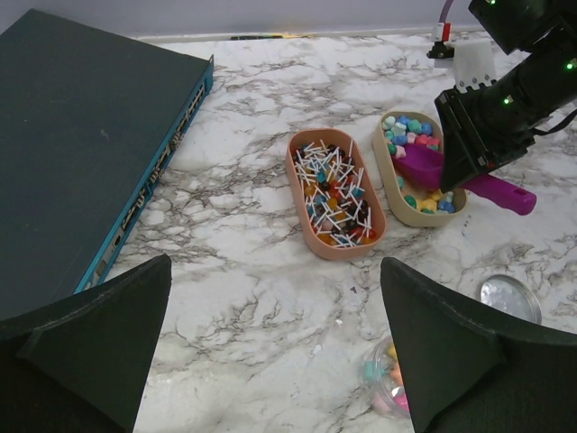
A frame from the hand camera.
Question: Determine whether the purple scoop at (421, 166) is within 20 centimetres of the end-effector fingertips.
Answer: No

Question: Determine the left-right offset of the tan tray at (407, 214) from the fingertips. Tell me briefly.
Answer: Should be 16.5 centimetres to the right.

Question: How far in front of the end effector tip, along its axis, is the tan tray at (407, 214)? Tell me briefly.
Answer: Close to 23.2 centimetres.

